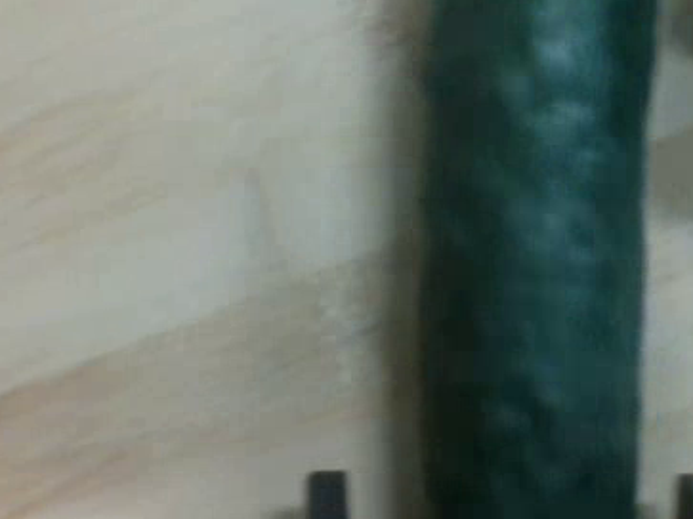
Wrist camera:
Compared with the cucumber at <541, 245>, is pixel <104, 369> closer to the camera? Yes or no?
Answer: no
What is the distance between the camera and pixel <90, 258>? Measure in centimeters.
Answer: That's 22.1 centimeters.
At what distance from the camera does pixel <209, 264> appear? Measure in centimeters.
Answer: Its depth is about 22.1 centimeters.
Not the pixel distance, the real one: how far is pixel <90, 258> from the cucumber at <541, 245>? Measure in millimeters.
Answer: About 90 millimeters.
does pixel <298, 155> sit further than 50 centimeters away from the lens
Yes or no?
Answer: no
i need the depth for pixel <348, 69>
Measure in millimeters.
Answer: 224 millimeters, roughly.
